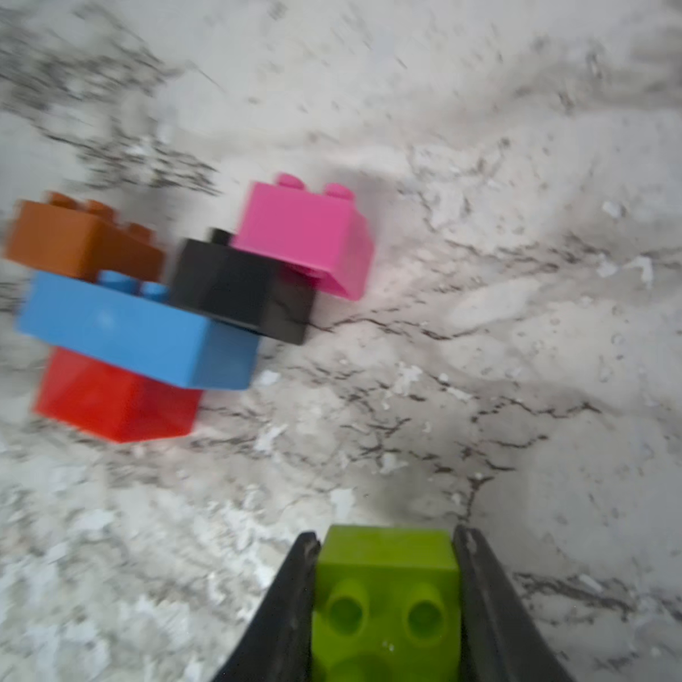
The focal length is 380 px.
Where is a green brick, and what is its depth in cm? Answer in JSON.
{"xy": [385, 619], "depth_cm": 7.3}
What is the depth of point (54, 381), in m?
0.111
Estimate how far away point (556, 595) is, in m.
0.109
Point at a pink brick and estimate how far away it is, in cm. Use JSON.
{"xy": [302, 228], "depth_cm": 10.5}
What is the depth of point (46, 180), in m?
0.164
